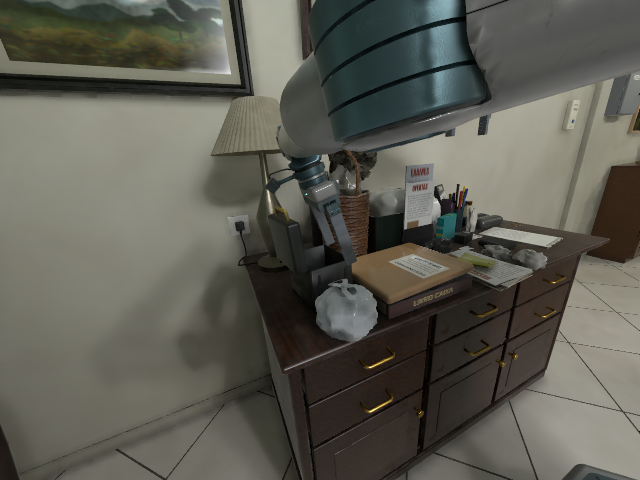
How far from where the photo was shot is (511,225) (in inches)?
47.65

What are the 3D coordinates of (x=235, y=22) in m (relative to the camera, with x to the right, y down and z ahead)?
(-0.290, -0.747, 0.814)

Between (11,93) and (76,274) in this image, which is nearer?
(11,93)

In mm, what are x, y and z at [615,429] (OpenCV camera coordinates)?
(1249, 801, 1002)

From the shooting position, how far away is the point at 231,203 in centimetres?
99.2

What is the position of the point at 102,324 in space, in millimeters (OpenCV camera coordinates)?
(-844, 328, 919)

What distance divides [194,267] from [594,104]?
304.5 cm

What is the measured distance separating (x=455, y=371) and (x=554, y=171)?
2036 millimetres

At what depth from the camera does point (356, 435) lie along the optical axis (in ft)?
2.354

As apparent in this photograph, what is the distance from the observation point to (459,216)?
1136 millimetres

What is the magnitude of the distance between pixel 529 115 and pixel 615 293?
5.235ft

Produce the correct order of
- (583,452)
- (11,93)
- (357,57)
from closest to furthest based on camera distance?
(357,57)
(11,93)
(583,452)

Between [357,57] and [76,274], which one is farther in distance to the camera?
[76,274]

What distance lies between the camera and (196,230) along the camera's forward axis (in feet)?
3.168

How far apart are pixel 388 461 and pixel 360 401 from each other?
0.364m

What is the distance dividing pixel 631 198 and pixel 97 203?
12.833 ft

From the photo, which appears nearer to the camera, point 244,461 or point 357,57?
point 357,57

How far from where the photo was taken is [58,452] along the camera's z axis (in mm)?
977

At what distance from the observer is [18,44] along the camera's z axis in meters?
0.649

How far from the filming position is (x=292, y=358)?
488 millimetres

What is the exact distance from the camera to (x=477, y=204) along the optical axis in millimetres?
1636

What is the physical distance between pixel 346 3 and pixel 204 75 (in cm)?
94.4

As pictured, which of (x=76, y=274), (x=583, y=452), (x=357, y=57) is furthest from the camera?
(x=583, y=452)
